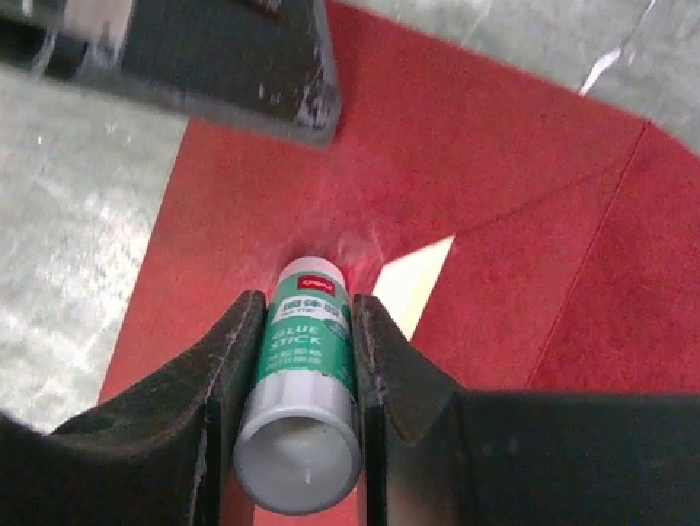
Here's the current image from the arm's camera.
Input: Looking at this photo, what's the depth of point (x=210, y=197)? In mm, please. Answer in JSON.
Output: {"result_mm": 162}
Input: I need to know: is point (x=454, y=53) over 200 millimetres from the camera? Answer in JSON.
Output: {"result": false}
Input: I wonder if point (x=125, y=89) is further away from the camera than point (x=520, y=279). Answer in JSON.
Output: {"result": false}
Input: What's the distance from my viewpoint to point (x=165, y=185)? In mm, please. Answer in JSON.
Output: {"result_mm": 164}
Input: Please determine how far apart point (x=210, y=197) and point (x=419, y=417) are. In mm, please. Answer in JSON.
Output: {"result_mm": 103}
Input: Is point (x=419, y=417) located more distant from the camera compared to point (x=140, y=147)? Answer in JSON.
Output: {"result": false}
